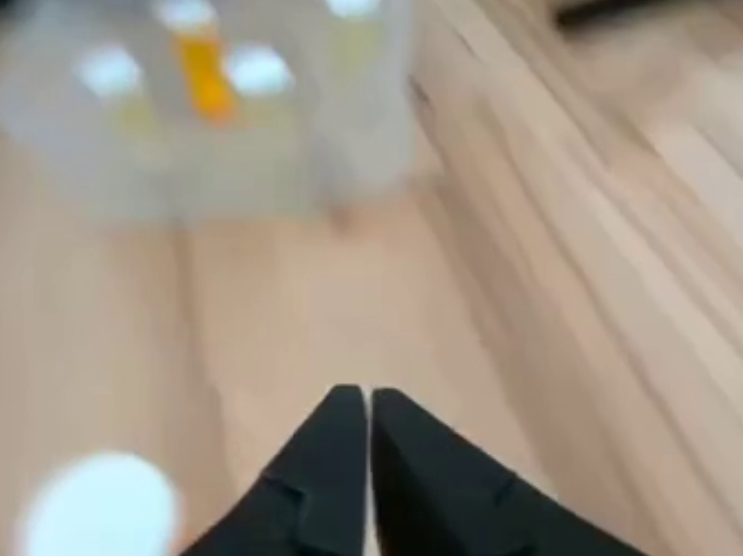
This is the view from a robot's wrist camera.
Gripper needs to go left or right to reach the white cap at (254, 67)? Answer: left
Side offset from my fingertips to the bottle at (186, 12)? Round it. Answer: left 3 inches
how far ahead of the gripper tips is the bottle at (186, 12) along its axis
Round it. Answer: roughly 12 inches
Ignoring left-right and up-down, how far ahead of the fingers along the tool axis is the white cap at (254, 67)? Round it. Answer: roughly 10 inches
